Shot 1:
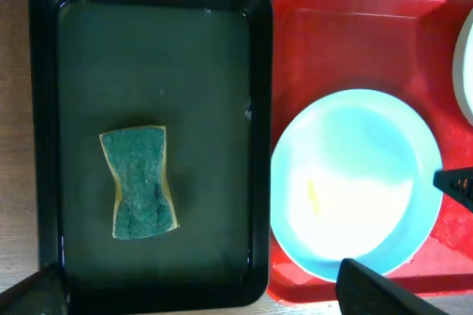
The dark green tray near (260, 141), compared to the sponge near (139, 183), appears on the right side in the image.
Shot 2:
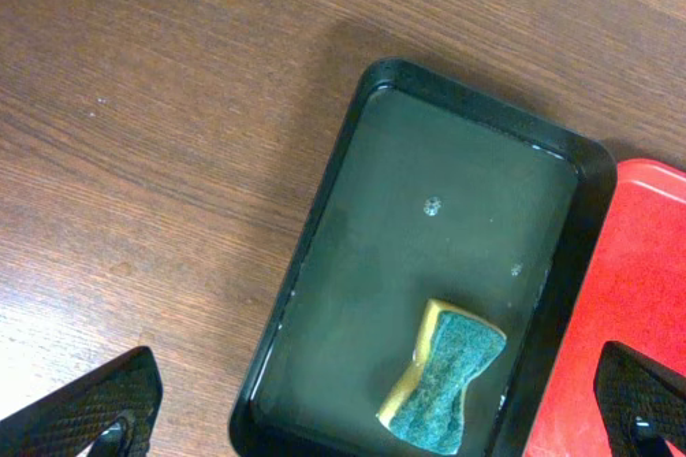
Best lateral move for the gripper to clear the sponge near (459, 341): left.
